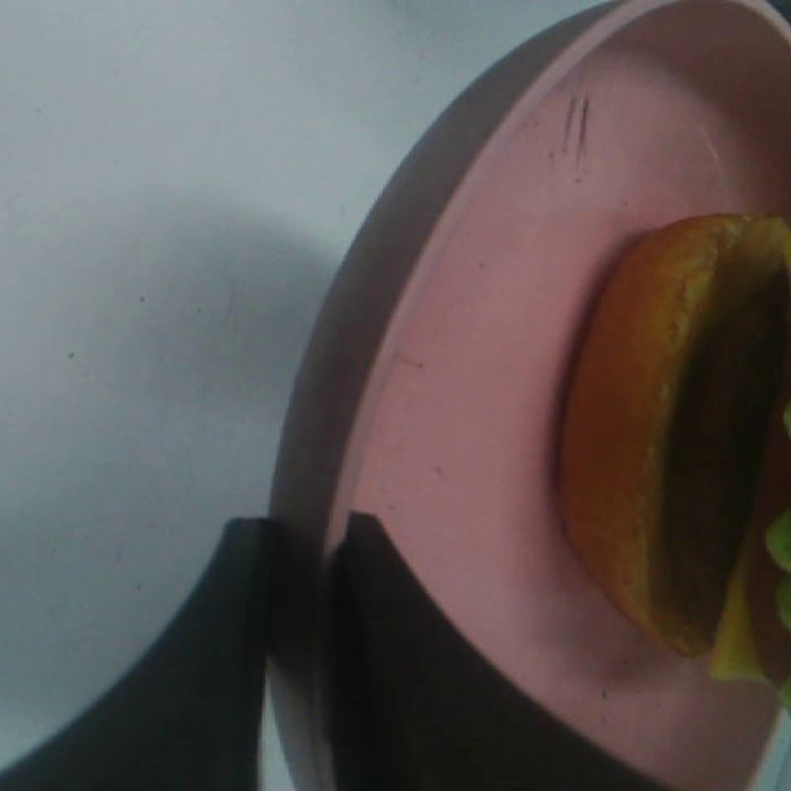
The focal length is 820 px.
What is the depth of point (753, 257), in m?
0.160
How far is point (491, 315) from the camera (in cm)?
15.8
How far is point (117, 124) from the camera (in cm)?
28.7
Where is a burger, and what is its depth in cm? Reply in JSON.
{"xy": [692, 447], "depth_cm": 15.8}
